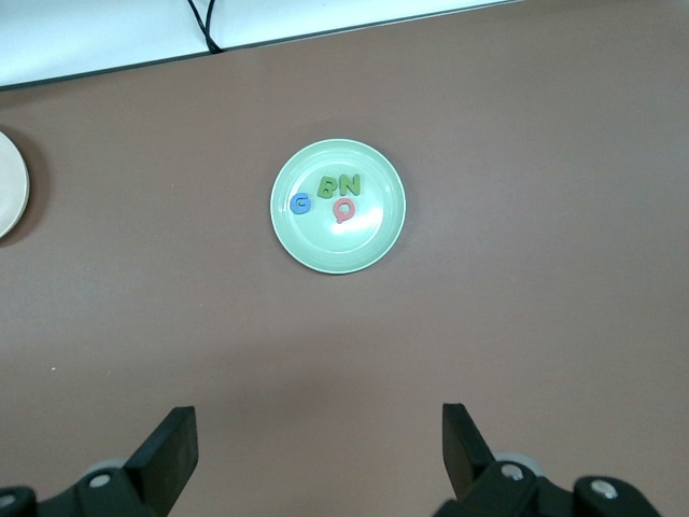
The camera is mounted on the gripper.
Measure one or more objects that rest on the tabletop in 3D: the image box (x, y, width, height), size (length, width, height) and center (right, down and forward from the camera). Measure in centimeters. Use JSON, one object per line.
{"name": "light green plate", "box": [270, 139, 136, 135], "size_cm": [19.3, 19.3, 1.7], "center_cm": [-1.0, -7.8, 62.7]}

